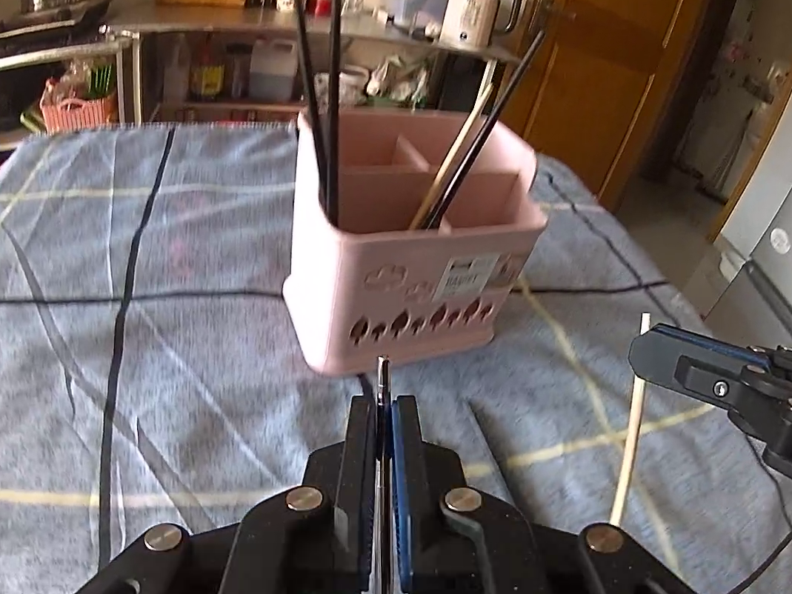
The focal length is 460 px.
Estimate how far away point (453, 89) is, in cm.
151.6
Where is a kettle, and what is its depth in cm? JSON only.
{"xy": [472, 8], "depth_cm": 107.2}
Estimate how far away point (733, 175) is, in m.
2.992
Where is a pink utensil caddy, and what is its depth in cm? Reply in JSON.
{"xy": [369, 289], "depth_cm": 25.4}
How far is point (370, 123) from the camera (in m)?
0.281
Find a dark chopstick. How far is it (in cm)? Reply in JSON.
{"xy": [447, 192], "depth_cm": 25.9}
